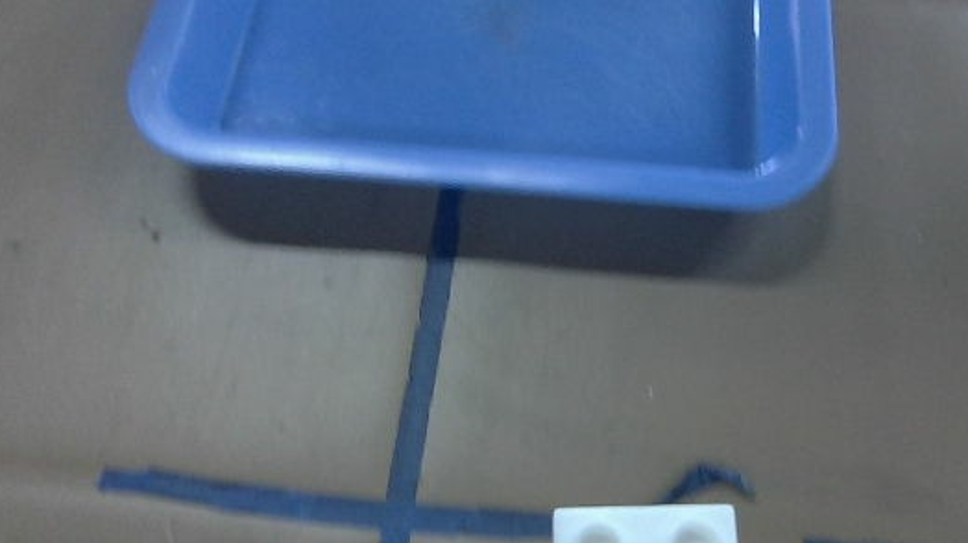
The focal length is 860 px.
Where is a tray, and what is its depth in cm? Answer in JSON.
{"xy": [486, 161], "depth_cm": 30.8}
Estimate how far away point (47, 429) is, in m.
0.298
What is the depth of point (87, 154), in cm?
34.4
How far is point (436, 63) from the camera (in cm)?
36.6
